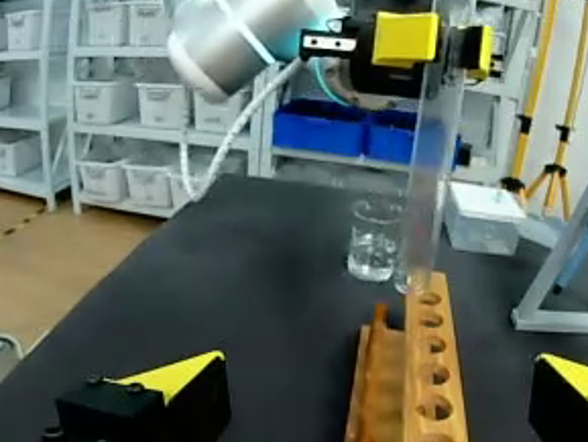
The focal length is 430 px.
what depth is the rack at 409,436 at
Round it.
About 20 cm.
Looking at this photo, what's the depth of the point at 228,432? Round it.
30 cm, roughly.
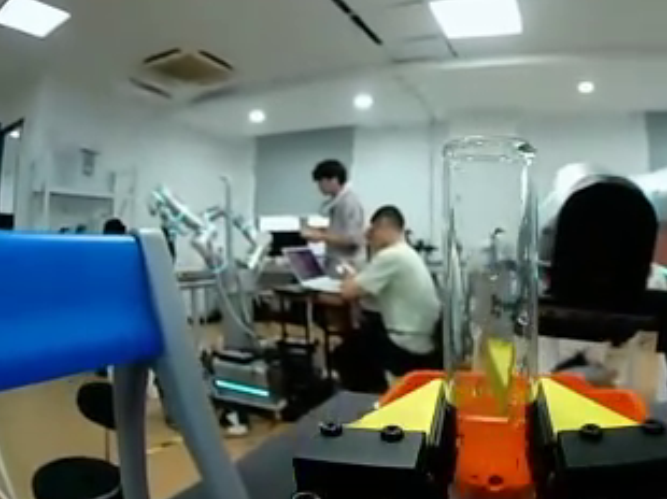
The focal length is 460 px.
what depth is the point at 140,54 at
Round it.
About 362 cm.
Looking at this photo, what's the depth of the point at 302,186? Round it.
623 cm, roughly.
